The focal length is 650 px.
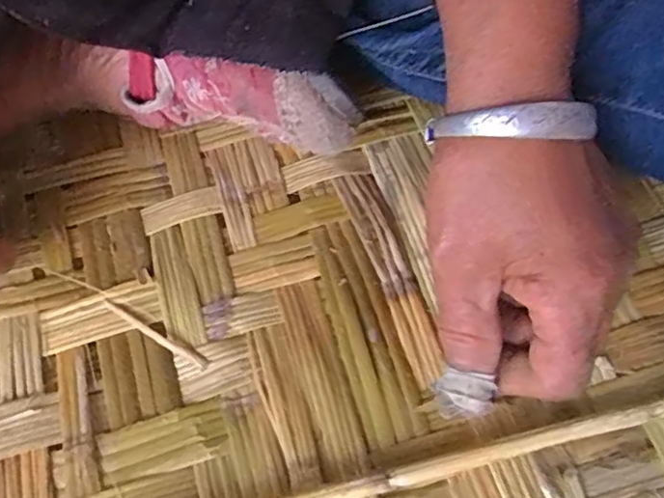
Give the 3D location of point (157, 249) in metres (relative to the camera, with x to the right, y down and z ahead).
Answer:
(-0.086, 0.000, 0.314)

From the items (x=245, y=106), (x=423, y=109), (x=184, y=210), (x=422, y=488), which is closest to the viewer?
(x=422, y=488)

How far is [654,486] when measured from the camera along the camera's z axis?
0.277 metres

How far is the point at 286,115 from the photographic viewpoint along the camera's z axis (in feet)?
0.931

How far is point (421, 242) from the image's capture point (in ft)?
1.039

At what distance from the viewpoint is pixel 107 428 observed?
27.1 centimetres

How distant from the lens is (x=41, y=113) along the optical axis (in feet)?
1.062

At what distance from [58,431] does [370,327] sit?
5.58 inches

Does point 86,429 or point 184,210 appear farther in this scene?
point 184,210

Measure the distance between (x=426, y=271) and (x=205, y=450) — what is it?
0.427 feet

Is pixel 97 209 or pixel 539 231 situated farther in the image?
pixel 97 209

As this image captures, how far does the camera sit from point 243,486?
0.256 metres

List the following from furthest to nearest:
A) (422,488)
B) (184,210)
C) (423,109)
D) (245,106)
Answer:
(423,109), (184,210), (245,106), (422,488)

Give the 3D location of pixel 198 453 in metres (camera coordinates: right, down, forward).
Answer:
(-0.055, 0.084, 0.263)

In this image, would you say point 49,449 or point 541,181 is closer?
point 541,181

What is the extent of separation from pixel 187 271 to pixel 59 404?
82 millimetres

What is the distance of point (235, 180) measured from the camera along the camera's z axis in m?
0.334

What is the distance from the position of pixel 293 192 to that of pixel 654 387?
18.9 centimetres

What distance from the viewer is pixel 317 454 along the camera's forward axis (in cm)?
26.3

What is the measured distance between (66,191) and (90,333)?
83mm

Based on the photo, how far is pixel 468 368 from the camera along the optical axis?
0.851ft

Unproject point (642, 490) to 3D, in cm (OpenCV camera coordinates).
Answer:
(12.8, 10.0, 27.6)

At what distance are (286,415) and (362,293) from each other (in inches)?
2.67
